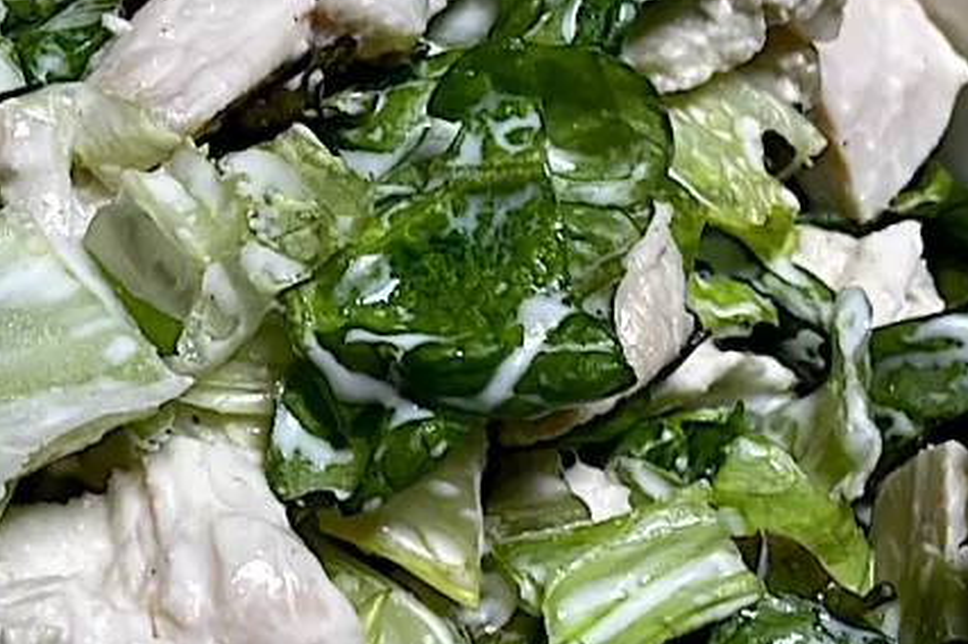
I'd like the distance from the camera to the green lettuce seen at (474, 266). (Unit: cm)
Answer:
Around 36.2 centimetres.
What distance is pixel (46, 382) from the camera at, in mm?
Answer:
Around 351 millimetres.
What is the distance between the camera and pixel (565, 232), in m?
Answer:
Around 0.364 metres.
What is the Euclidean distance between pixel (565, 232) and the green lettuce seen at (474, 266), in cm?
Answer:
Around 1.0 centimetres.
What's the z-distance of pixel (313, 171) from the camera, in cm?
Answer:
Around 37.9 centimetres.
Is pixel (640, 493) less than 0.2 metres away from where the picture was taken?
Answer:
No.
